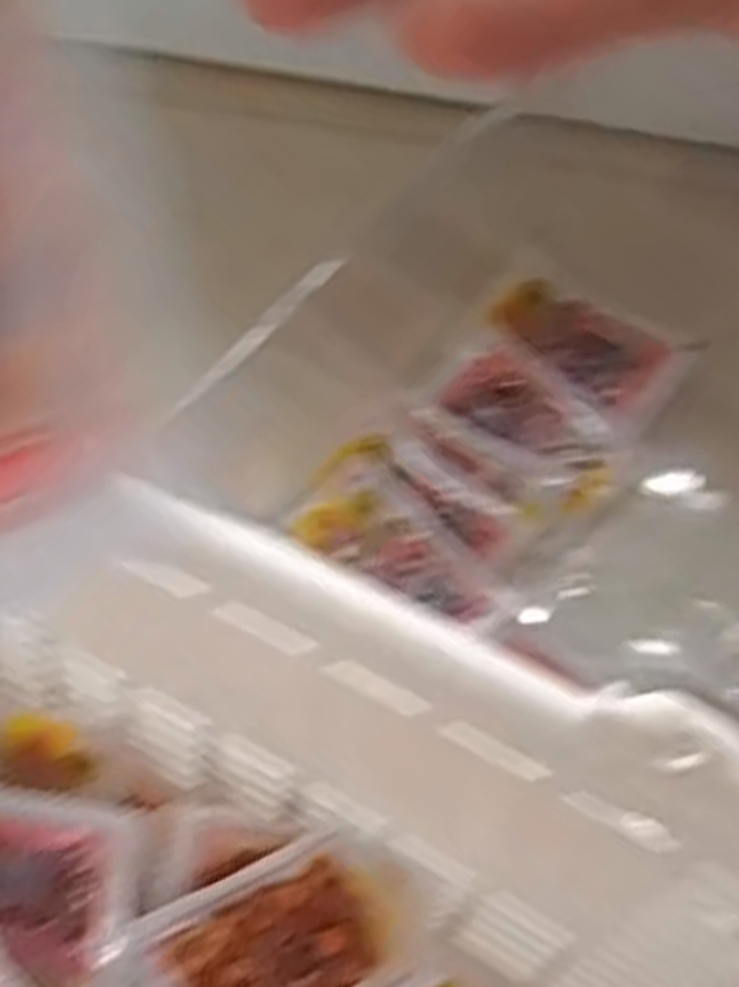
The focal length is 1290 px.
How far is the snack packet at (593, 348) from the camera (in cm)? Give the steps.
Opposite edges: (487, 312), (672, 392)
Actual span ~ 9.1 cm
Span in the image = sqrt((672 - 487)**2 + (392 - 312)**2) = 202 px
Distance = focal length * actual span / span in the image = 1290 * 9.1 / 202 = 58.1 cm
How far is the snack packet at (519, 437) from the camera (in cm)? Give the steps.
Opposite edges: (442, 376), (605, 493)
Actual span ~ 8.7 cm
Span in the image = sqrt((605 - 442)**2 + (493 - 376)**2) = 201 px
Distance = focal length * actual span / span in the image = 1290 * 8.7 / 201 = 55.8 cm
